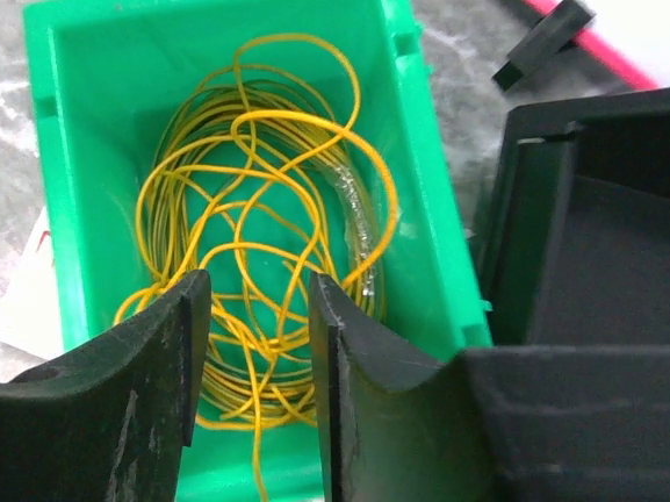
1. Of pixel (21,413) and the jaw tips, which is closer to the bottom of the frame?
Pixel (21,413)
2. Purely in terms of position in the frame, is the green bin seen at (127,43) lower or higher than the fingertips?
Higher
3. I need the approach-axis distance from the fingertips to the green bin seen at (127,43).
0.073 metres
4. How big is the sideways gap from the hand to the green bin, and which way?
Left 0.046 metres
